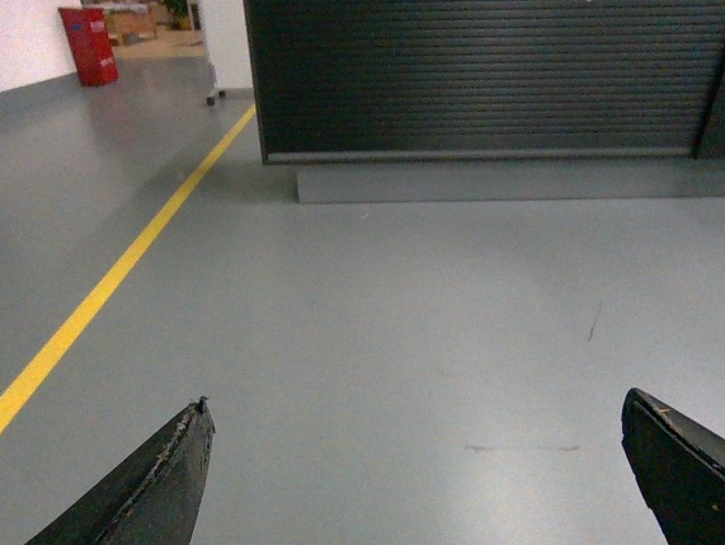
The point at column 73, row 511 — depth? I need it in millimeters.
As far as I can tell, the point at column 73, row 511 is 70 mm from the camera.
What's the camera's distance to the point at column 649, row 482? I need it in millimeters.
The camera sees the point at column 649, row 482 at a depth of 88 mm.
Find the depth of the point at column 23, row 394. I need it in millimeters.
From the lens, the point at column 23, row 394 is about 946 mm away.
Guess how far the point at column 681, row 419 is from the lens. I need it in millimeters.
The point at column 681, row 419 is at a depth of 85 mm.
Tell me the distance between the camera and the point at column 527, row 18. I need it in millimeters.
As far as I can tell, the point at column 527, row 18 is 1391 mm from the camera.
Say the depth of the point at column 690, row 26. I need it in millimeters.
The camera is separated from the point at column 690, row 26 by 1404 mm.
